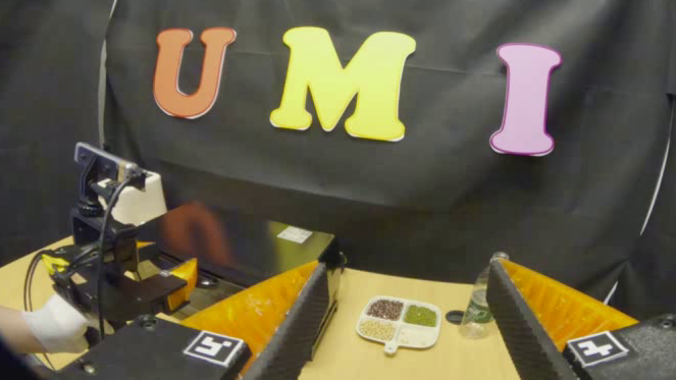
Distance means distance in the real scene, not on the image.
The Euclidean distance from the spot at pixel 260,4 to the spot at pixel 214,208 measures 61.5cm.
Depth comparison of the spot at pixel 589,115 and the spot at pixel 260,4: the farther is the spot at pixel 260,4.
As the crow flies, the spot at pixel 419,290 to the spot at pixel 605,232 is 53.2cm.
